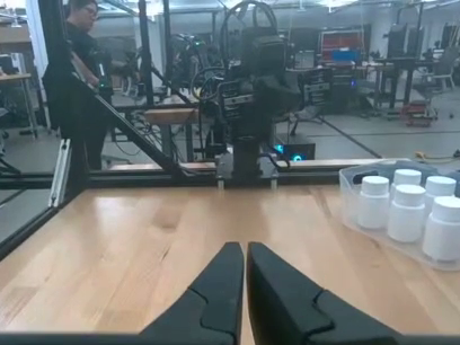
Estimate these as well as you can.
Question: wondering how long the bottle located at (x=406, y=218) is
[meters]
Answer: 0.077 meters

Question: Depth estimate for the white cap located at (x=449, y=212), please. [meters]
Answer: 0.431 meters

